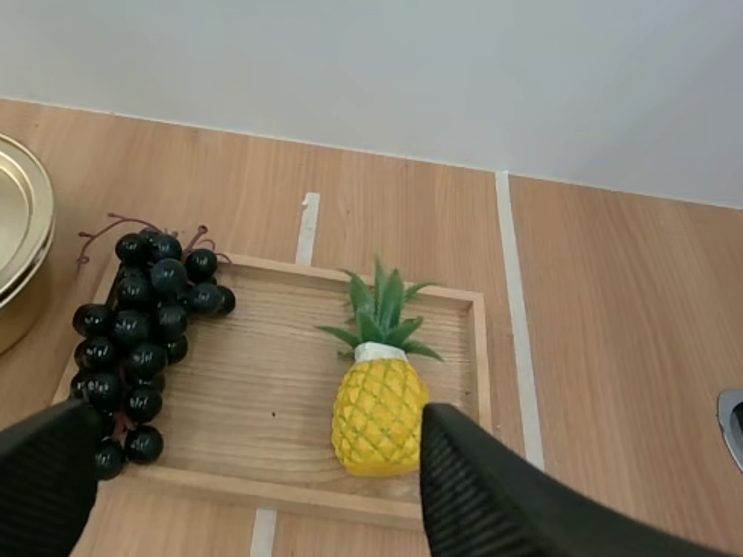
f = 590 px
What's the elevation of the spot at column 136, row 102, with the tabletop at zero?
About 16mm

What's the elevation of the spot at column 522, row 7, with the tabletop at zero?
About 153mm

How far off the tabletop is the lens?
About 360mm

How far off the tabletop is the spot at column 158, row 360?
About 56mm

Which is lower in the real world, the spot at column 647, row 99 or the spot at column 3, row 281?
The spot at column 3, row 281

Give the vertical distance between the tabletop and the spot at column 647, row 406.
About 0mm

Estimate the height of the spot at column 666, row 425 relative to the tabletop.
About 0mm

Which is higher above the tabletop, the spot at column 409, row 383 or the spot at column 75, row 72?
The spot at column 409, row 383

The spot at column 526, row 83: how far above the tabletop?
About 94mm

